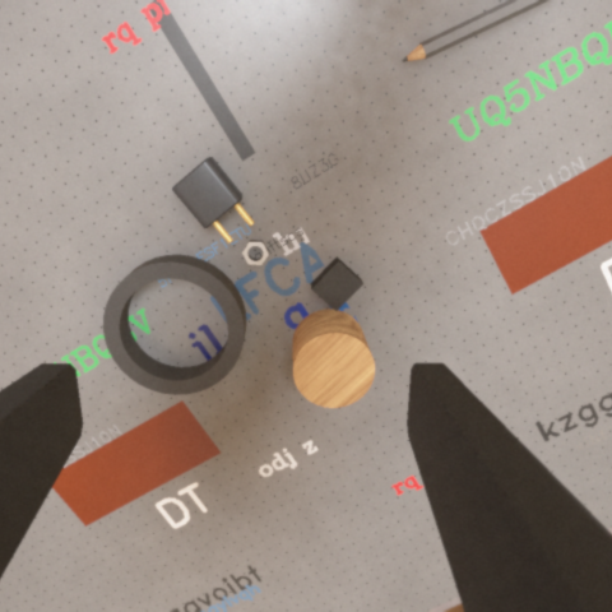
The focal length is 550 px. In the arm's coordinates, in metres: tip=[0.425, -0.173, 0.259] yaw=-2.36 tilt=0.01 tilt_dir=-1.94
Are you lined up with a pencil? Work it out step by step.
Pencil: pixel (472, 28)
Where the gripper would land: (272, 211)
Error right in the image ≈ 0.125 m
Error up in the image ≈ 0.113 m
Image right, in the arm's axes = (cos(yaw), sin(yaw)) = (cos(-2.36), sin(-2.36)) = (-0.710, -0.704)
Image up, in the arm's axes = (-sin(yaw), cos(yaw)) = (0.704, -0.710)
Move = error right * image right + error up * image up = 0.125 * (-0.710, -0.704) + 0.113 * (0.704, -0.710) = (-0.009, -0.168) m
Goal = tip + move = (0.425, -0.173) + (-0.009, -0.168) = (0.416, -0.341) m
Length of the move = sqrt((-0.009)^2 + (-0.168)^2) = 0.168 m
Lined up (within 0.02 m)? 0.168 >= 0.02, so no
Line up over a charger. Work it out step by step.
Charger: pixel (211, 195)
Where the gripper would land: (272, 211)
Error right in the image ≈ -0.040 m
Error up in the image ≈ 0.014 m
Image right, in the arm's axes = (cos(yaw), sin(yaw)) = (cos(-2.36), sin(-2.36)) = (-0.710, -0.704)
Image up, in the arm's axes = (-sin(yaw), cos(yaw)) = (0.704, -0.710)
Move = error right * image right + error up * image up = -0.040 * (-0.710, -0.704) + 0.014 * (0.704, -0.710) = (0.038, 0.018) m
Goal = tip + move = (0.425, -0.173) + (0.038, 0.018) = (0.463, -0.155) m
Length of the move = sqrt(0.038^2 + 0.018^2) = 0.042 m
Lined up before moving (within 0.02 m)? 0.042 >= 0.02, so no
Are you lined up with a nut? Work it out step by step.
Nut: pixel (253, 260)
Where the gripper would land: (272, 211)
Error right in the image ≈ -0.014 m
Error up in the image ≈ -0.033 m
Image right, in the arm's axes = (cos(yaw), sin(yaw)) = (cos(-2.36), sin(-2.36)) = (-0.710, -0.704)
Image up, in the arm's axes = (-sin(yaw), cos(yaw)) = (0.704, -0.710)
Move = error right * image right + error up * image up = -0.014 * (-0.710, -0.704) + (-0.033) * (0.704, -0.710) = (-0.013, 0.033) m
Goal = tip + move = (0.425, -0.173) + (-0.013, 0.033) = (0.412, -0.140) m
Length of the move = sqrt((-0.013)^2 + 0.033^2) = 0.035 m
Lined up (within 0.02 m)? 0.035 >= 0.02, so no
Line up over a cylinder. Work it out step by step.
Cylinder: pixel (332, 358)
Where the gripper would land: (272, 211)
Error right in the image ≈ 0.039 m
Error up in the image ≈ -0.090 m
Image right, in the arm's axes = (cos(yaw), sin(yaw)) = (cos(-2.36), sin(-2.36)) = (-0.710, -0.704)
Image up, in the arm's axes = (-sin(yaw), cos(yaw)) = (0.704, -0.710)
Move = error right * image right + error up * image up = 0.039 * (-0.710, -0.704) + (-0.090) * (0.704, -0.710) = (-0.091, 0.036) m
Goal = tip + move = (0.425, -0.173) + (-0.091, 0.036) = (0.334, -0.137) m
Length of the move = sqrt((-0.091)^2 + 0.036^2) = 0.098 m
Lined up before moving (within 0.02 m)? 0.098 >= 0.02, so no
